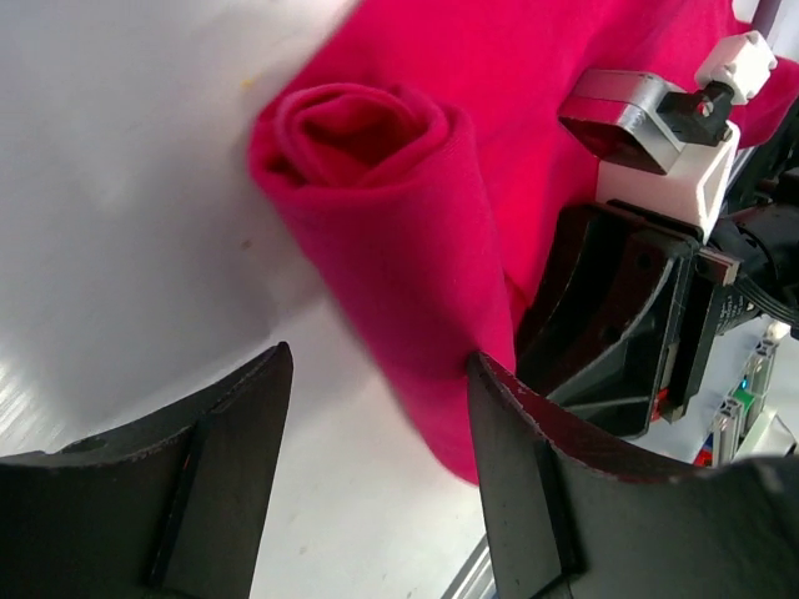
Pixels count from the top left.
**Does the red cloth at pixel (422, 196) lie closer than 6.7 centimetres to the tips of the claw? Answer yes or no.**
Yes

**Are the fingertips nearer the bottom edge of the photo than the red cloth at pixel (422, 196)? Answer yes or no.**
Yes

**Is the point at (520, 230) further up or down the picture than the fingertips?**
Up

